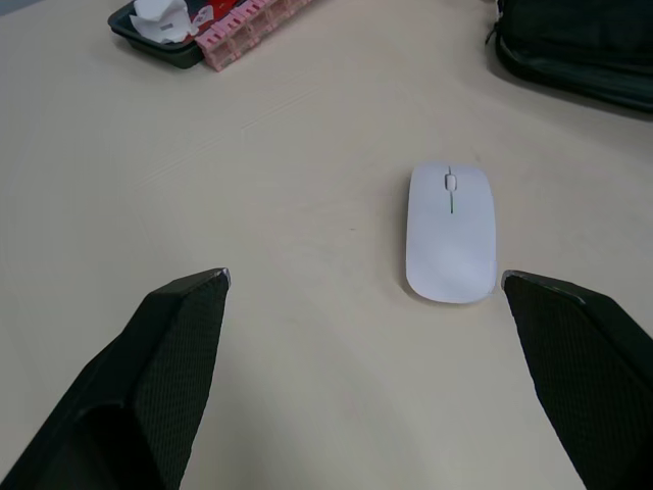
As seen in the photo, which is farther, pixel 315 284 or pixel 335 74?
pixel 335 74

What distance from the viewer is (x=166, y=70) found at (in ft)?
1.429

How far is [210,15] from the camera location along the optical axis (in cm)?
41.6

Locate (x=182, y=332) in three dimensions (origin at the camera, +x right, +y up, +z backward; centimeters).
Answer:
(-2.6, -1.6, -7.2)

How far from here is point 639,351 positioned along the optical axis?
0.062m

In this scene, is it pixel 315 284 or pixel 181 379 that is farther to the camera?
pixel 315 284

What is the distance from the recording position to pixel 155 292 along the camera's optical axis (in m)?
0.079

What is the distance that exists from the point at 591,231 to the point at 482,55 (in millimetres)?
207

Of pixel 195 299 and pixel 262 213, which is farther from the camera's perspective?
pixel 262 213

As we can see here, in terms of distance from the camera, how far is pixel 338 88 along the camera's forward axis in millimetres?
380

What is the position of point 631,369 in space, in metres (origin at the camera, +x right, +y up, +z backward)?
(0.046, -0.019, -0.060)

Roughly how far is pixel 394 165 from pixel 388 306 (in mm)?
121

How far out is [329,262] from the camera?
0.276 meters

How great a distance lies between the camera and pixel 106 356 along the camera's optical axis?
6.3 cm

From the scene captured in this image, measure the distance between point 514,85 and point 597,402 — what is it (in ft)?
1.156

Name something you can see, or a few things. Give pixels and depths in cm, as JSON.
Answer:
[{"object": "mouse", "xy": [451, 234], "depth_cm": 26.4}]

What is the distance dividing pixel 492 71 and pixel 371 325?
269 mm

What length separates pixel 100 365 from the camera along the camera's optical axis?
0.202 feet
